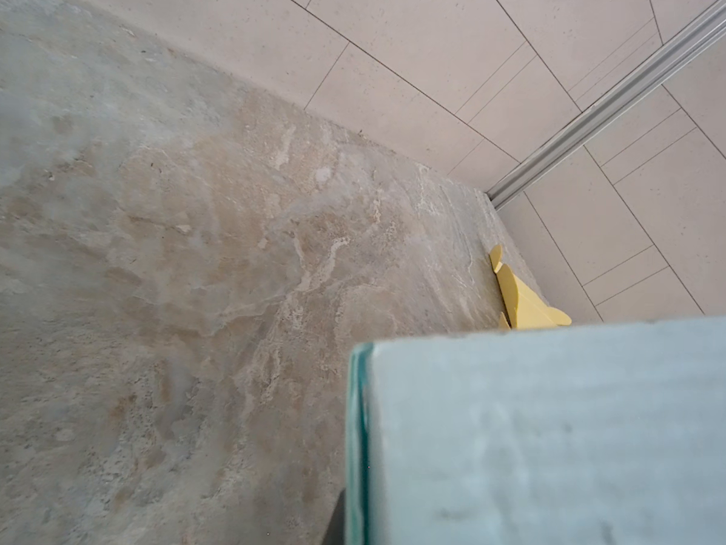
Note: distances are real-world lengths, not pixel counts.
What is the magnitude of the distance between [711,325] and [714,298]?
0.70m

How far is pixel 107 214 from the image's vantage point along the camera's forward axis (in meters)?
0.22

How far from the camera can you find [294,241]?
1.023 ft

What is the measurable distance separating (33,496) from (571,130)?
0.81 m

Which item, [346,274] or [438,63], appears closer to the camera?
[346,274]

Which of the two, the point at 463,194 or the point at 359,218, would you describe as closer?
the point at 359,218

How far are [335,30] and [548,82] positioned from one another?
36.1 centimetres

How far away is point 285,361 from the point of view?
24.9 cm

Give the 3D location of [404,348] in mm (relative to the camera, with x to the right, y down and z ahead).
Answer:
(6, 11, 64)

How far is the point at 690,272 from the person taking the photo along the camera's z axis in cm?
60.6

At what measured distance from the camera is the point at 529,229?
2.536 feet

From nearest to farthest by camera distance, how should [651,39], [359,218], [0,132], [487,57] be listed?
[0,132] → [359,218] → [487,57] → [651,39]

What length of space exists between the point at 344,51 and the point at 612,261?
21.43 inches

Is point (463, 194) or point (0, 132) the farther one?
point (463, 194)

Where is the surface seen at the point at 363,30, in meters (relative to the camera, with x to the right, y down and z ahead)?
(0.001, -0.236, 0.425)

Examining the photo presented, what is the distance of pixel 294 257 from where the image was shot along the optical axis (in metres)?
0.30

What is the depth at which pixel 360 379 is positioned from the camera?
6.3cm

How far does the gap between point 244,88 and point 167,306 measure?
0.775 ft

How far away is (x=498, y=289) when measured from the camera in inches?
21.44

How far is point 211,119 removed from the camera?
320 millimetres

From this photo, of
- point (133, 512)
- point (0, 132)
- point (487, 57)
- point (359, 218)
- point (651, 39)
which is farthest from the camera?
point (651, 39)

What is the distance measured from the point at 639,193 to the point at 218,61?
653 mm

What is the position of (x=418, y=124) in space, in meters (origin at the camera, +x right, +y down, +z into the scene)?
(0.079, -0.195, 0.573)
